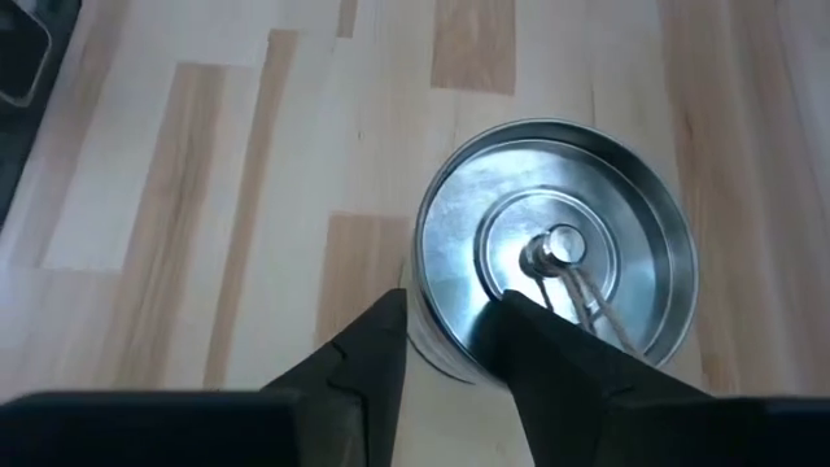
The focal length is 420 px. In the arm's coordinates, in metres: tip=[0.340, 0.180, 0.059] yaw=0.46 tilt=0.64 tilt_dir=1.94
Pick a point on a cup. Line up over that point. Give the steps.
Cup: pixel (558, 248)
Where the gripper would land: (456, 307)
Gap right in the picture ≈ 0.021 m
Gap up in the picture ≈ 0.012 m
Picture right, in the arm's axes = (cos(yaw), sin(yaw)) = (cos(0.46), sin(0.46)) = (0.896, 0.444)
Picture up, in the arm's axes = (-sin(yaw), cos(yaw)) = (-0.444, 0.896)
Move = gap right × picture right + gap up × picture up = 0.021 × (0.896, 0.444) + 0.012 × (-0.444, 0.896) = (0.013, 0.020) m
Goal = tip + move = (0.340, 0.180) + (0.013, 0.020) = (0.353, 0.200) m
Length of the move = √(0.013² + 0.020²) = 0.024 m
Lined up before moving (within 0.02 m)? 0.024 ≥ 0.02, so no
